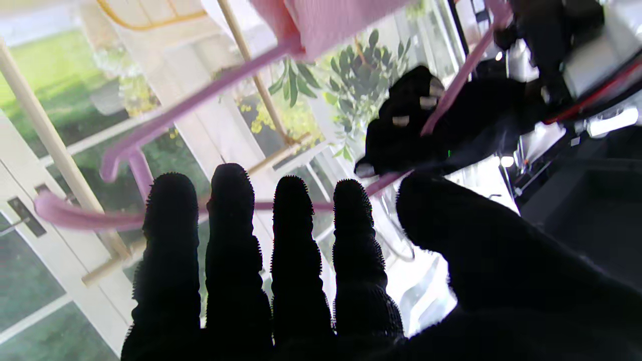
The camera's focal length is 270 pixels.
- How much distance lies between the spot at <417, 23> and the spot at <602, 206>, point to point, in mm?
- They're about 3666 millimetres apart.
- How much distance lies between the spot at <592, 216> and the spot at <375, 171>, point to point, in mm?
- They're about 4013 millimetres apart.
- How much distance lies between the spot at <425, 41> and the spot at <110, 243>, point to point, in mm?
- They're about 900 millimetres apart.
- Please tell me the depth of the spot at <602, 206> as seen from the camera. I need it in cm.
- I'd say 294.0 centimetres.
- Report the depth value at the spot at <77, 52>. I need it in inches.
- 18.5 inches.
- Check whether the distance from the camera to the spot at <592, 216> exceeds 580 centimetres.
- no
